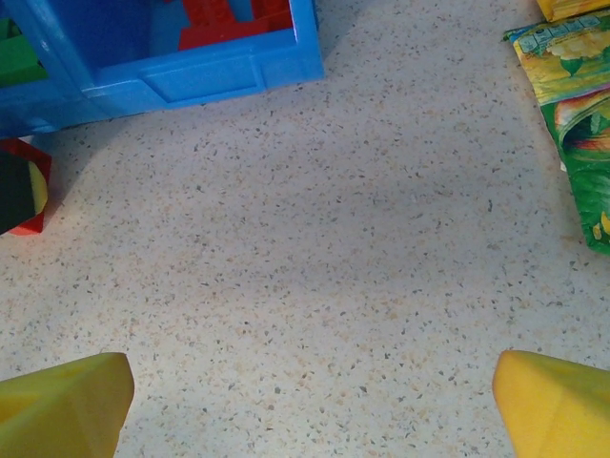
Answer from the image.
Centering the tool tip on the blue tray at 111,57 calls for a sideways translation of 5.3 in left.
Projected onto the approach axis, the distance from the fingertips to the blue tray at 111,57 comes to 8.1 in.
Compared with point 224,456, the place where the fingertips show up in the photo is higher.
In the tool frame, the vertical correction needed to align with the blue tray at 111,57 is 2.7 in up.
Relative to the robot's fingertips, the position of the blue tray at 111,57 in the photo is higher.
